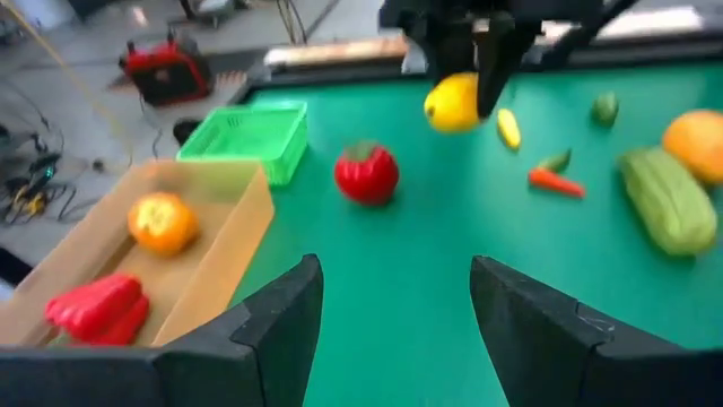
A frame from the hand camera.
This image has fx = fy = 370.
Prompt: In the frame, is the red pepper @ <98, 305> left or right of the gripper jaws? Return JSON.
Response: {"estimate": "left"}

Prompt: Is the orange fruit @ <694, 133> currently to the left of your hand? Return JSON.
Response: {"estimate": false}

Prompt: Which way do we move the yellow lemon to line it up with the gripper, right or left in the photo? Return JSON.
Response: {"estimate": "left"}

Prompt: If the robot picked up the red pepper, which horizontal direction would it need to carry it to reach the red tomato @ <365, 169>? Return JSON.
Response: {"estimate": "right"}

